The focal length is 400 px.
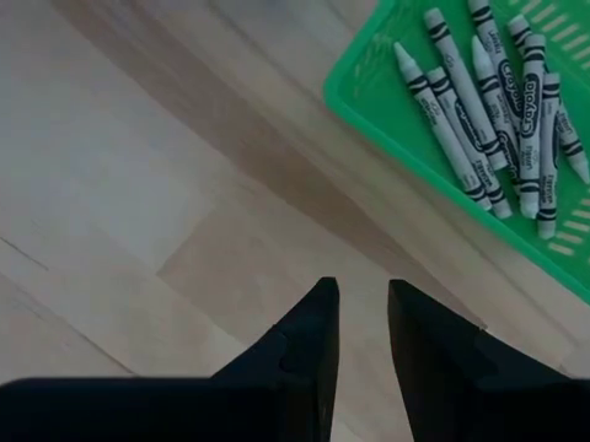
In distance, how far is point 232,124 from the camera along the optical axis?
197mm

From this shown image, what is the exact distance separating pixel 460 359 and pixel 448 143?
0.149m

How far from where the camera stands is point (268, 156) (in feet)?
0.652

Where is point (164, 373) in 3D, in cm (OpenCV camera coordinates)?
(-6.6, 7.8, 21.0)

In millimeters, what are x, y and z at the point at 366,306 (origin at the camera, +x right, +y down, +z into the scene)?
(38, 45, 208)

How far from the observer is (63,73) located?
0.631 feet

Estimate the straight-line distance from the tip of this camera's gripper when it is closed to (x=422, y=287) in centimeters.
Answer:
11.2

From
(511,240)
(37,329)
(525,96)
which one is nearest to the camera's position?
(511,240)

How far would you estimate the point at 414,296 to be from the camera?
0.294 ft

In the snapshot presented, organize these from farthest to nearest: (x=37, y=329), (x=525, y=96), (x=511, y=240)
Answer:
1. (x=37, y=329)
2. (x=525, y=96)
3. (x=511, y=240)

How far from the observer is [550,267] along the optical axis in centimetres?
14.8

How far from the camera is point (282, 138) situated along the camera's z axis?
19.8 centimetres

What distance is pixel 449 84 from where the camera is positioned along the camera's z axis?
0.186 m

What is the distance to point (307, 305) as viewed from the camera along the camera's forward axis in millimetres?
86

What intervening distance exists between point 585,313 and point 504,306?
0.050 meters

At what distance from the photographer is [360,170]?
0.657 ft

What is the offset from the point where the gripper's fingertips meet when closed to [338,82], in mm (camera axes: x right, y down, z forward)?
(-4, -67, 30)

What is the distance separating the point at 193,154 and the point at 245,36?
0.061 m

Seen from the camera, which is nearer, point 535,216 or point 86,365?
point 535,216

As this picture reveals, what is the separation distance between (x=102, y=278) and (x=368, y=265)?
0.132 meters

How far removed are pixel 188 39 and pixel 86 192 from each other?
87 mm

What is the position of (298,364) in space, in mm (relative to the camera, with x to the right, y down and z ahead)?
(1, 22, 61)

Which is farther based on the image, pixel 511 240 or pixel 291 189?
pixel 291 189

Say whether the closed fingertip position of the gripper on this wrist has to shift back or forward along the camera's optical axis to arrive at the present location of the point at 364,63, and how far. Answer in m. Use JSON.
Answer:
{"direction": "forward", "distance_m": 0.053}

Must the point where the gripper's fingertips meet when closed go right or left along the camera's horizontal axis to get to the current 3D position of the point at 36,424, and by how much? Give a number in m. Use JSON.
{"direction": "left", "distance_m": 0.043}

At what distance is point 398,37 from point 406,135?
46 mm
